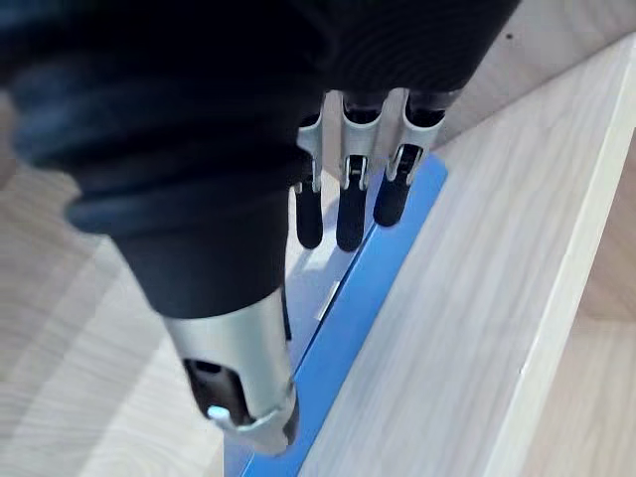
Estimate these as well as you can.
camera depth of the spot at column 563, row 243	5.8 inches
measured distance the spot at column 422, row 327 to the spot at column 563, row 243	3.9 inches
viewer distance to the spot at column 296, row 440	9.6 inches
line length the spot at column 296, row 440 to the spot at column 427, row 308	6.0 inches
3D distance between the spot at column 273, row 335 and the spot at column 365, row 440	6.9 inches
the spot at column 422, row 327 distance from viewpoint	8.4 inches
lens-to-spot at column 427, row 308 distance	8.7 inches
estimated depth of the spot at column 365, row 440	8.0 inches
